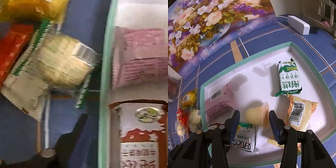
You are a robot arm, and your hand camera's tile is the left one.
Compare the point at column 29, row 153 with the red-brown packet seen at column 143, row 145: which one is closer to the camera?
red-brown packet seen at column 143, row 145
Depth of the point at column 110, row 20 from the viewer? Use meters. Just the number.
0.173
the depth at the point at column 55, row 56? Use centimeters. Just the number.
17.0
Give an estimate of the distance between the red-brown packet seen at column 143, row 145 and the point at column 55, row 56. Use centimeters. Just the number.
10.9
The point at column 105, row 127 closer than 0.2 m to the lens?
Yes
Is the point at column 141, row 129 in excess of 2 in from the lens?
Yes
